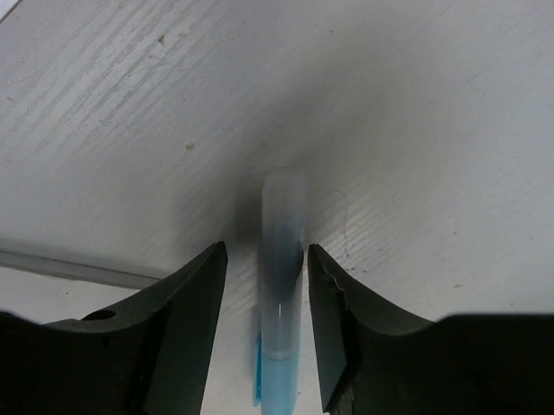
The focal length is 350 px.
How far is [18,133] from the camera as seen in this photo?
12.6cm

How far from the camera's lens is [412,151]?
0.14 metres

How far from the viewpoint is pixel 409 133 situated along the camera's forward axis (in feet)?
0.46

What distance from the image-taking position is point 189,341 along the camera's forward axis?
0.09 m

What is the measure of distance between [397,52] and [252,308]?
0.12 metres

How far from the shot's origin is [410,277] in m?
0.16

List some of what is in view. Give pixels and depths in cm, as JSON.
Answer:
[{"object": "blue pen", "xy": [281, 351], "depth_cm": 15.6}]

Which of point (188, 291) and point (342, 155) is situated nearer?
point (188, 291)

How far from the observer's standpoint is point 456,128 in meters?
0.14

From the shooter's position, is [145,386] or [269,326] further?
[269,326]

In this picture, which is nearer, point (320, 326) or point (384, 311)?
point (384, 311)

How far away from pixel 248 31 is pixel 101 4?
0.05 meters

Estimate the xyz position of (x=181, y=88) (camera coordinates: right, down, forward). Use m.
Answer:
(-0.034, -0.042, 0.127)

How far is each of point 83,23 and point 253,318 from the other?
13.1 centimetres

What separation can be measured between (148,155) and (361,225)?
91 millimetres

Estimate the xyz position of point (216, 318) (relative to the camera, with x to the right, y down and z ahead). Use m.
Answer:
(-0.023, 0.042, 0.132)

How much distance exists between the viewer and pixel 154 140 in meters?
0.13

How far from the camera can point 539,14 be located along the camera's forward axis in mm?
130
